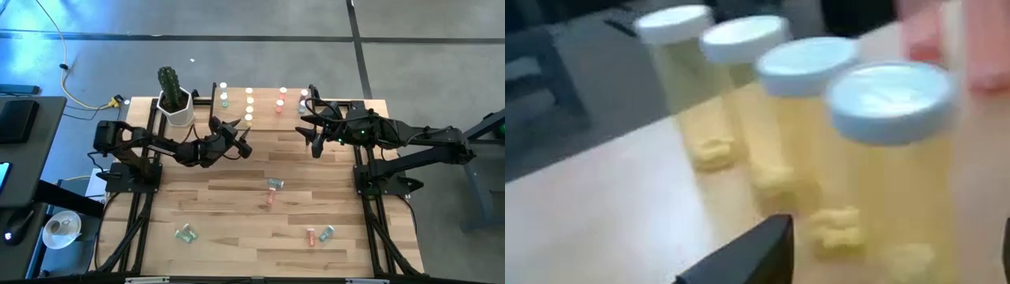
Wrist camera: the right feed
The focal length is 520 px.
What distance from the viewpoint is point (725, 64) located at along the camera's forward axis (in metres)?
0.165

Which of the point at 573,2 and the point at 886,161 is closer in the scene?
the point at 886,161

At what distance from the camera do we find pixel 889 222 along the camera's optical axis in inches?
4.58

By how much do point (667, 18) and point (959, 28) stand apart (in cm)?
17.8

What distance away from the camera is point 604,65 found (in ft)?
11.797

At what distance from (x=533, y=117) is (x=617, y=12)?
4.957 ft

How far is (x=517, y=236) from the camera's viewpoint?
0.695 feet

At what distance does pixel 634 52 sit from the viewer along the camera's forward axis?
372.2cm

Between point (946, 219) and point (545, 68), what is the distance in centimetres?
282.7

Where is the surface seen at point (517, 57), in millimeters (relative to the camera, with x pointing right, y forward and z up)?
(-1077, 2659, 388)

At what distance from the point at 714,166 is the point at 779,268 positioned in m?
0.133

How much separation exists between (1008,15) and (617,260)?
17.9cm

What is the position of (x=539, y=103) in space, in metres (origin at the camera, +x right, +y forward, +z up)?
(-1.186, 3.209, 0.210)

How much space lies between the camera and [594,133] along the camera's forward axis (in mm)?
2696

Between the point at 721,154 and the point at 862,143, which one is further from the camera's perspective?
the point at 721,154

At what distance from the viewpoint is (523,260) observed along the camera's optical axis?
0.197 metres

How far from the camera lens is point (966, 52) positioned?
222 mm

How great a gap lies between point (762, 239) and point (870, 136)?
0.029m

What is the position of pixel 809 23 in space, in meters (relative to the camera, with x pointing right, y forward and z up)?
(0.353, 3.492, 0.788)

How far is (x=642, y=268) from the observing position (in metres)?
0.176

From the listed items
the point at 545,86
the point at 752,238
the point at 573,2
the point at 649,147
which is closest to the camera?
the point at 752,238

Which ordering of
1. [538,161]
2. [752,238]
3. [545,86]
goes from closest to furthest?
1. [752,238]
2. [538,161]
3. [545,86]

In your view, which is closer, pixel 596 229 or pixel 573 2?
pixel 596 229
